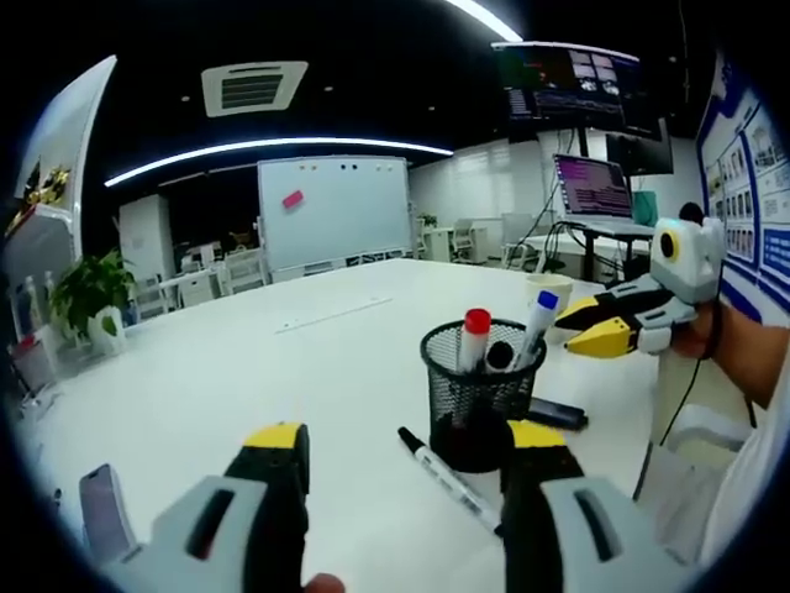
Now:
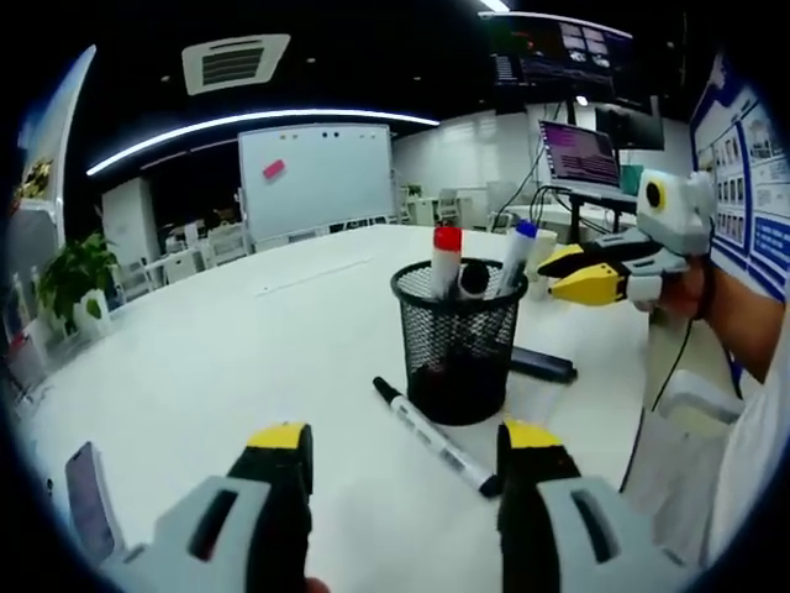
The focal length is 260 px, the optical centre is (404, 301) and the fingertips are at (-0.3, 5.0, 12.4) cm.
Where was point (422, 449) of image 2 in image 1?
[444, 496]
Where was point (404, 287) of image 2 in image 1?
[432, 353]
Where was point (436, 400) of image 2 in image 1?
[457, 450]
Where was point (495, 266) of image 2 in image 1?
[517, 327]
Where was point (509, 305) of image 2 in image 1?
[528, 371]
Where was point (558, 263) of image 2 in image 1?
[574, 316]
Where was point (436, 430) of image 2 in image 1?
[457, 478]
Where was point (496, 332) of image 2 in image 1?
[516, 390]
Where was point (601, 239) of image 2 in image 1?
[616, 288]
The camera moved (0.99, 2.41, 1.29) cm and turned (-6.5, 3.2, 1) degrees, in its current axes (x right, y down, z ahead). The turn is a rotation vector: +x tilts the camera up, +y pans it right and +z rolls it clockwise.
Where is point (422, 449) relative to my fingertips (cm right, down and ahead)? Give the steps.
In image 1: (444, 496)
Lens distortion: too large to triangulate
Depth by eye ≈ 15.3 cm
Right of the camera ≈ 1.2 cm
Down from the camera ≈ 9.9 cm
Offset = (right, down, depth) − fingertips = (1.2, 9.9, 15.3) − (-0.3, 5.0, 12.4) = (1.5, 4.9, 2.9) cm
Between the fingers? no
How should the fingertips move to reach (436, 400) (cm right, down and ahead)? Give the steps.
In image 1: (457, 450)
Lens distortion: too large to triangulate
Depth by eye ≈ 16.4 cm
Right of the camera ≈ 2.1 cm
Down from the camera ≈ 6.7 cm
Offset = (right, down, depth) − fingertips = (2.1, 6.7, 16.4) − (-0.3, 5.0, 12.4) = (2.4, 1.7, 4.0) cm
Between the fingers? no
